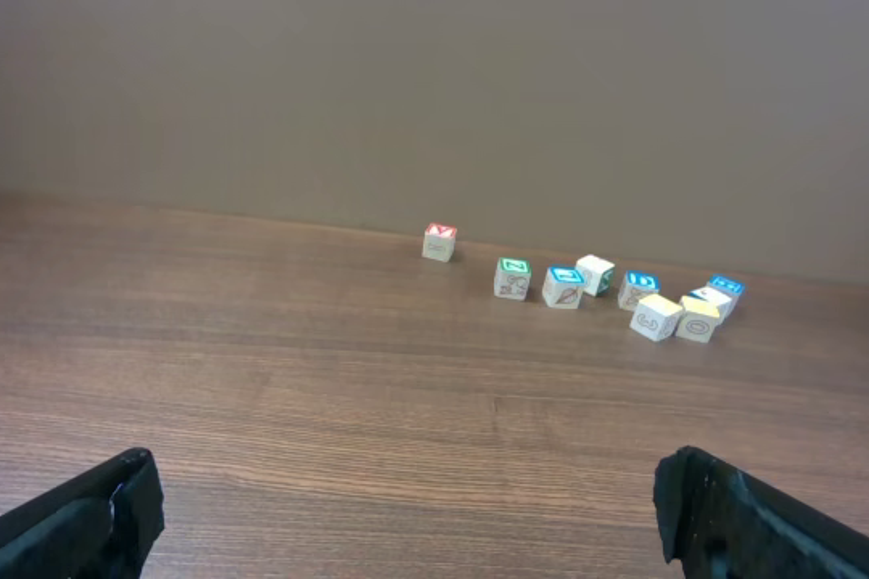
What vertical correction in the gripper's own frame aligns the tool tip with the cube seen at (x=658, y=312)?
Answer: 154mm down
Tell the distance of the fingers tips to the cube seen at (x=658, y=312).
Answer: about 438mm
